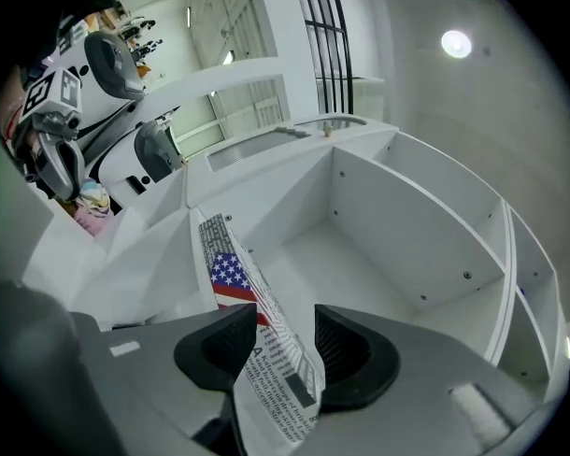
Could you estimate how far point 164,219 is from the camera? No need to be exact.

21cm

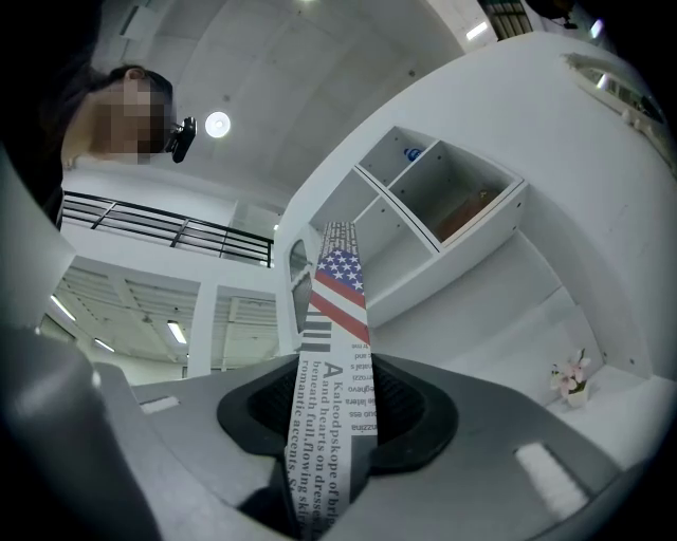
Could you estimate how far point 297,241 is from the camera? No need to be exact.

96cm

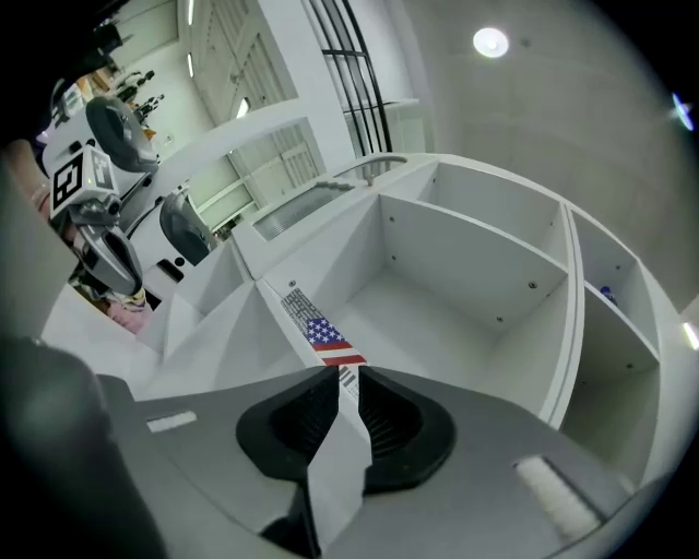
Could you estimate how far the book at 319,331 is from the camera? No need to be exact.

20cm

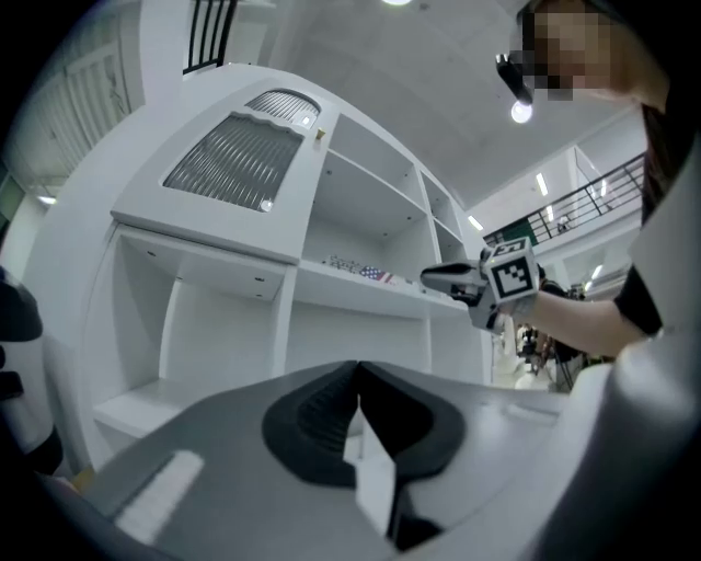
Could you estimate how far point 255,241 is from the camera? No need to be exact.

20cm

